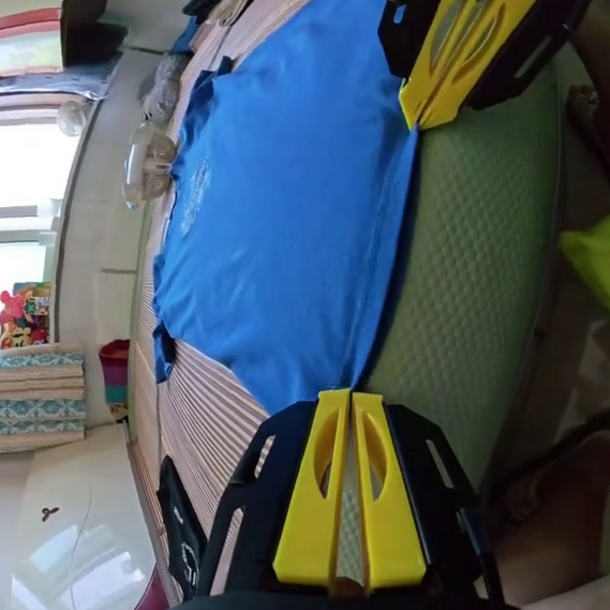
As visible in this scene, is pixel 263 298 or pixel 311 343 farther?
pixel 263 298

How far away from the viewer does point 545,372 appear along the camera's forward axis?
661mm

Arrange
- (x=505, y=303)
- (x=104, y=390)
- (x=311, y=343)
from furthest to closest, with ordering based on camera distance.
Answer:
(x=104, y=390), (x=311, y=343), (x=505, y=303)

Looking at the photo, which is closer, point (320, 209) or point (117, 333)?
point (320, 209)

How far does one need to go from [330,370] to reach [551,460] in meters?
0.749

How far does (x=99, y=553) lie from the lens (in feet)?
3.754

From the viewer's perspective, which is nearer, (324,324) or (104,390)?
(324,324)

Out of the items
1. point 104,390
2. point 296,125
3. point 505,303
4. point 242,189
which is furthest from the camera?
point 104,390

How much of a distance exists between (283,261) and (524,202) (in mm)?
287

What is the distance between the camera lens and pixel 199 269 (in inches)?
25.84

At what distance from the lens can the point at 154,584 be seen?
0.911m

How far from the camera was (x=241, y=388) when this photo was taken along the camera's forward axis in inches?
18.27

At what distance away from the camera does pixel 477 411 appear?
266mm

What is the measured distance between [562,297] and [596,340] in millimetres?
151

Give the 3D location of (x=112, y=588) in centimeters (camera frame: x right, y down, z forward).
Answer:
(-112.5, 136.1, 93.2)

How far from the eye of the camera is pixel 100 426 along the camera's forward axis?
261.3 cm

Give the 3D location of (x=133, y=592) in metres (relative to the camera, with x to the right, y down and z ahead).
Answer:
(-0.975, 1.354, 0.928)

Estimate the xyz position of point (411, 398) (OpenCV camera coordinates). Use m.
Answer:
(0.101, 0.085, 0.265)

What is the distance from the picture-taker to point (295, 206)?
39.1 cm

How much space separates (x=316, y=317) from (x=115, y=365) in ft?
10.082

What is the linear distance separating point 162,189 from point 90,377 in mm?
2063

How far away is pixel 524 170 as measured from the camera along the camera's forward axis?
0.262m

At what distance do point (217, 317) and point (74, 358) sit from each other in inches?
105.42
